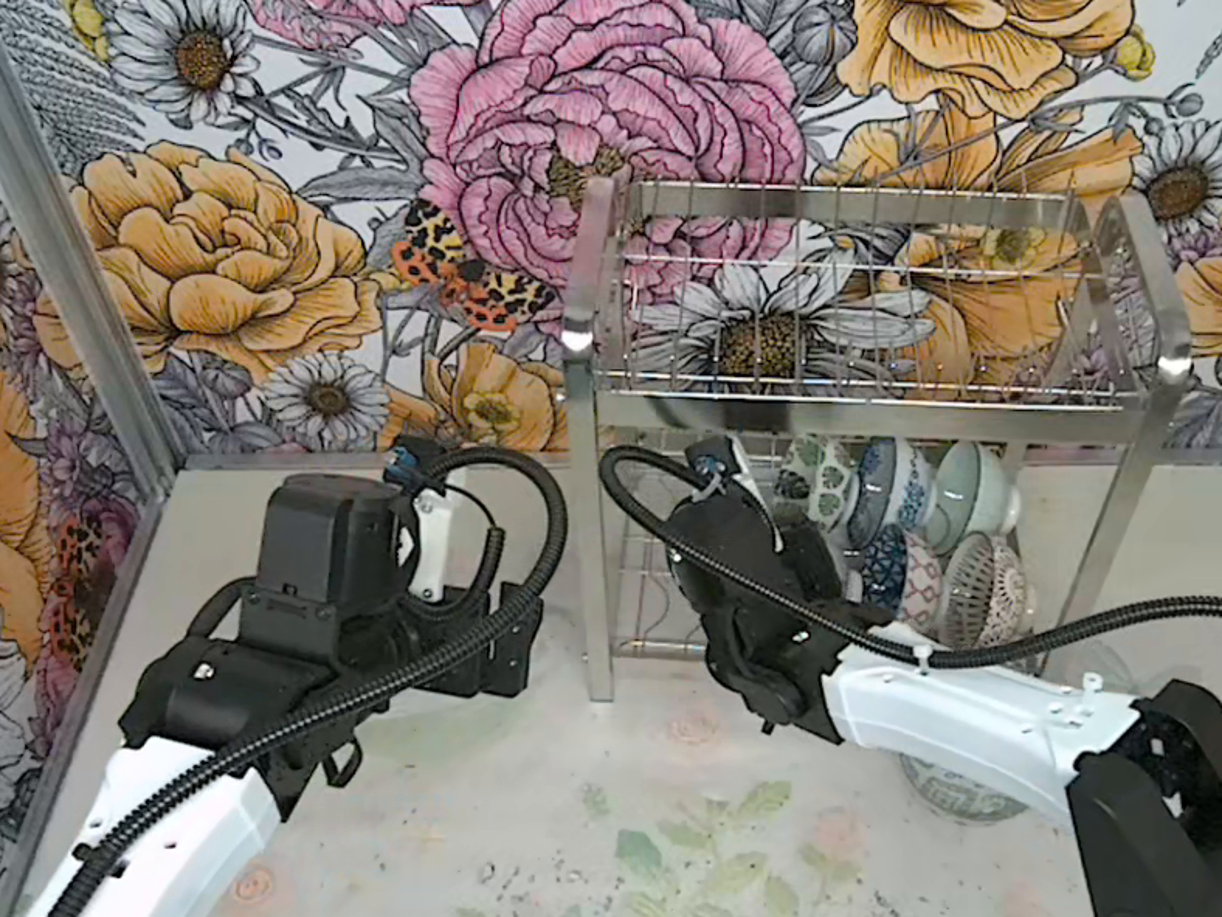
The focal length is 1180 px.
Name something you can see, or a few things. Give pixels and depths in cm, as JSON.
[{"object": "blue floral porcelain bowl", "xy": [914, 475], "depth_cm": 105.4}, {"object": "mint green glazed bowl", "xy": [973, 491], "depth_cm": 105.2}]
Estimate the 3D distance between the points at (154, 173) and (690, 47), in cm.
46.9
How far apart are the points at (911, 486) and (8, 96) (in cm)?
80.6
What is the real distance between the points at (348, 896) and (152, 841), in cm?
48.1
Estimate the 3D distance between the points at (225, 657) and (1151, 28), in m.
0.842
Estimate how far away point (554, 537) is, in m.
0.580
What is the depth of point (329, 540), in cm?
55.5
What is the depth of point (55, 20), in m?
0.905
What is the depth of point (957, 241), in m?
1.073
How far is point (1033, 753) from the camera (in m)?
0.580
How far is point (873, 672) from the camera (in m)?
0.664
